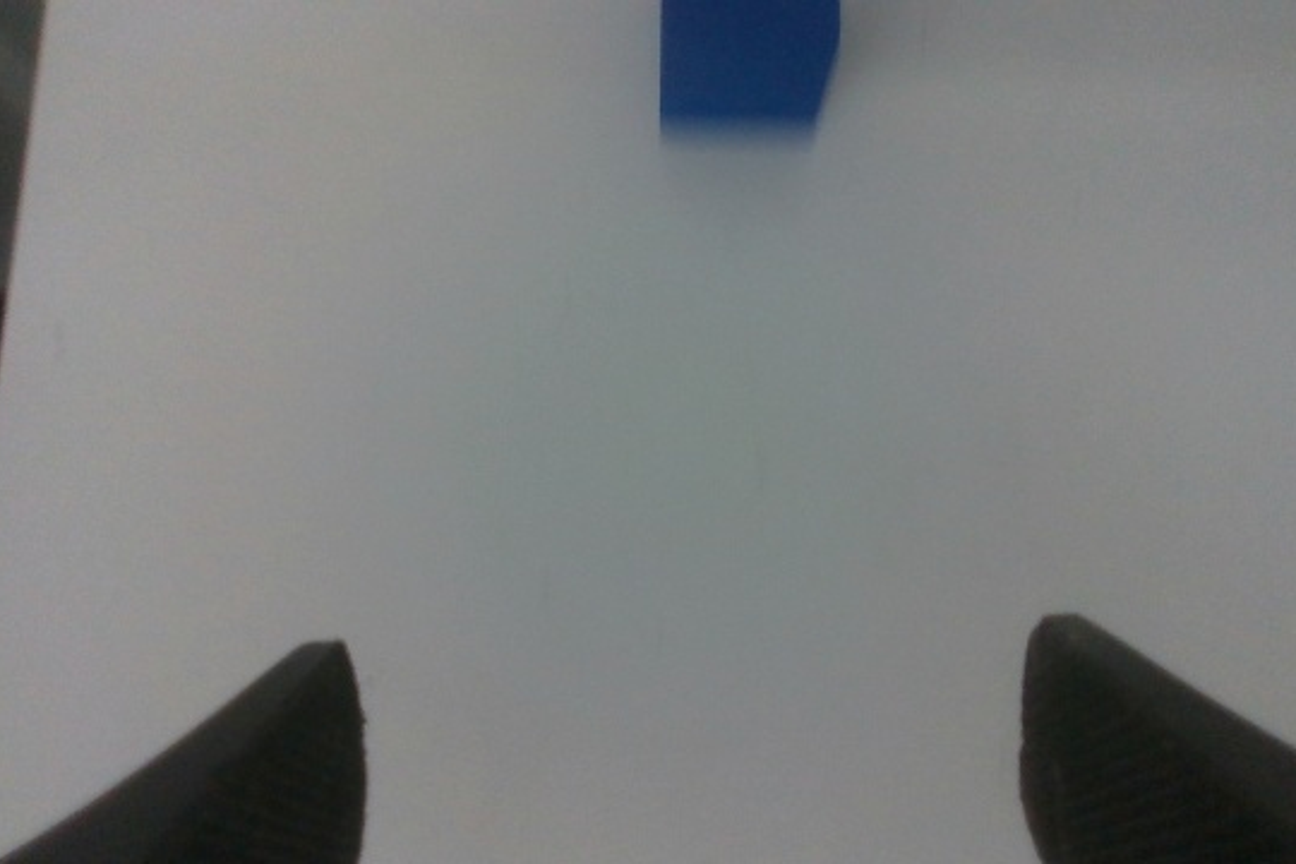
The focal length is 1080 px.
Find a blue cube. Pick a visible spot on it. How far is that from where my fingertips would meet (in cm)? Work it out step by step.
Where the fingertips would meet: at (713, 699), depth ≈ 11.9 cm
Blue cube: at (745, 61), depth ≈ 30.8 cm
Forward = object depth - fingertip depth = 30.8 - 11.9 = 18.9 cm
Right of the fingertips ≈ 1.5 cm
Down from the fingertips ≈ -13.5 cm
Total distance = √(forward² + right² + down²) = √(18.9² + 1.5² + (-13.5)²) = 23.3 cm
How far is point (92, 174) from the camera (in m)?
0.351
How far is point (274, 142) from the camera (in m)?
0.354
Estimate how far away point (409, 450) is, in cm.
33.2
